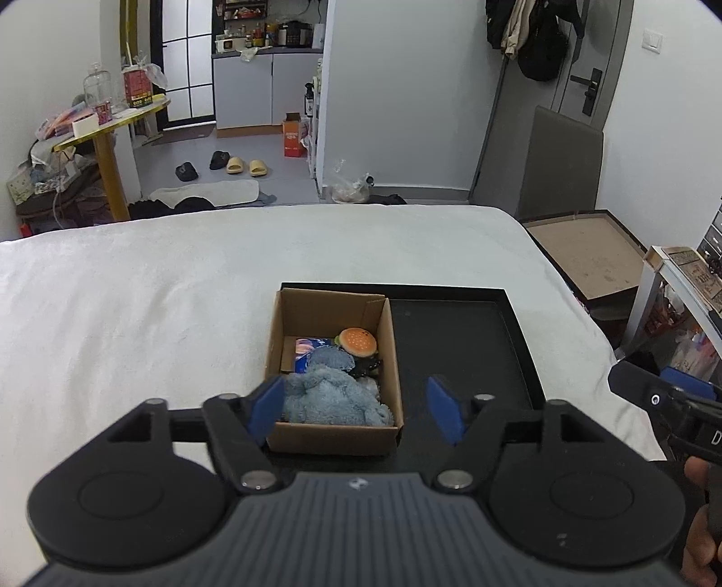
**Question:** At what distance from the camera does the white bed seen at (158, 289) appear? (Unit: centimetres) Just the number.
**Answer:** 58.9

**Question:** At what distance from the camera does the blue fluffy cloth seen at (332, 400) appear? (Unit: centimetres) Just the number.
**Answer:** 36.4

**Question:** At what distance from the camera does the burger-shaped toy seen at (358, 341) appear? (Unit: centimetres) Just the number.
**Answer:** 48.5

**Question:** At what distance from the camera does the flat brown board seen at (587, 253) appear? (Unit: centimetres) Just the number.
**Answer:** 80.8

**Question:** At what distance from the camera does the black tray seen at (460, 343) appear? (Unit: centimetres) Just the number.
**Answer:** 54.5

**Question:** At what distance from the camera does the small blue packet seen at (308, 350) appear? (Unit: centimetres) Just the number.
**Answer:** 47.0

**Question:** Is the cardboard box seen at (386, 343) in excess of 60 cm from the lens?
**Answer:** no

